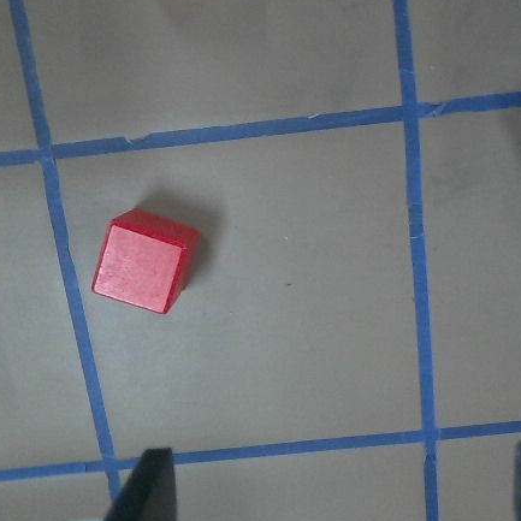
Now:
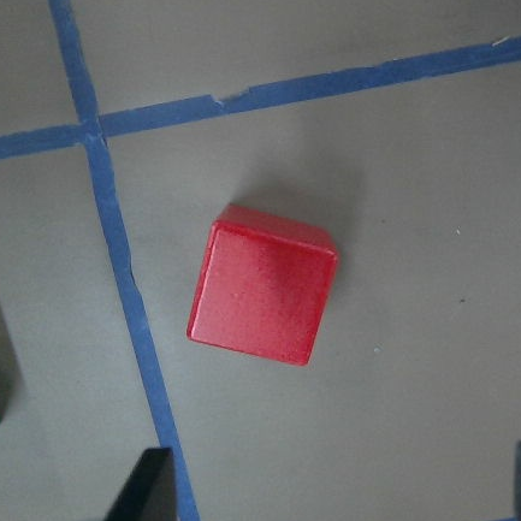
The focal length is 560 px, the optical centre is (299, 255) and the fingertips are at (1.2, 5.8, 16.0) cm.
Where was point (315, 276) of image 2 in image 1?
[174, 260]
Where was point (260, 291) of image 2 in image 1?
[138, 266]
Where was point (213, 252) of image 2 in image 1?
[109, 239]
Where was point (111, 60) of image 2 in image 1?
[60, 110]
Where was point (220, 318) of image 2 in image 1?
[112, 281]
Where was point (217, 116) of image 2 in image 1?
[128, 150]
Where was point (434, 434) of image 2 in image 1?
[269, 376]
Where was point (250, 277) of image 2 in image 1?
[132, 257]
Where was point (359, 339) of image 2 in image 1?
[218, 305]
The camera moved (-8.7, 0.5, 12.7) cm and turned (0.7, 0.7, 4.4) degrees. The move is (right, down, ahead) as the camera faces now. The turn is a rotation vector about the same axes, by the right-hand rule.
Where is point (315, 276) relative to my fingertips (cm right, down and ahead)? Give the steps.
Same point in image 1: (174, 260)
Lens distortion: small
Corrected for the turn = (174, 260) rotated by (-0.7, -0.7, -4.4) degrees = (168, 277)
Parallax in x = 168 - 315 = -147 px
Pixels from centre = 168 - 299 = -131 px
Depth = (focal length * move right - pixels from centre * move ahead) / parallax = (560 * (-8.7) - (-131) * 12.7) / (-147) = (-4872 - (-1663.7)) / (-147) = -3208.3 / (-147) = 21.8 cm
Right of the camera = (x - centre x) * depth / focal length = (315 - 299) * 21.8 / 560 = 0.6 cm
Down from the camera = (y - centre y) * depth / focal length = (276 - 255) * 21.8 / 560 = 0.8 cm
Offset = (right, down, depth) - fingertips = (0.6, 0.8, 21.8) - (1.2, 5.8, 16.0) = (-0.6, -5.0, 5.8) cm
Between the fingers? no
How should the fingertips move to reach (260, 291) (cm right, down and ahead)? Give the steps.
Same point in image 1: (138, 266)
Lens distortion: small
Corrected for the turn = (138, 266) rotated by (-0.7, -0.7, -4.4) degrees = (132, 286)
Parallax in x = 132 - 260 = -128 px
Pixels from centre = 132 - 299 = -167 px
Depth = (focal length * move right - pixels from centre * move ahead) / parallax = (560 * (-8.7) - (-167) * 12.7) / (-128) = (-4872 - (-2120.9)) / (-128) = -2751.1 / (-128) = 21.5 cm
Right of the camera = (x - centre x) * depth / focal length = (260 - 299) * 21.5 / 560 = -1.5 cm
Down from the camera = (y - centre y) * depth / focal length = (291 - 255) * 21.5 / 560 = 1.4 cm
Offset = (right, down, depth) - fingertips = (-1.5, 1.4, 21.5) - (1.2, 5.8, 16.0) = (-2.7, -4.4, 5.5) cm
Between the fingers? no
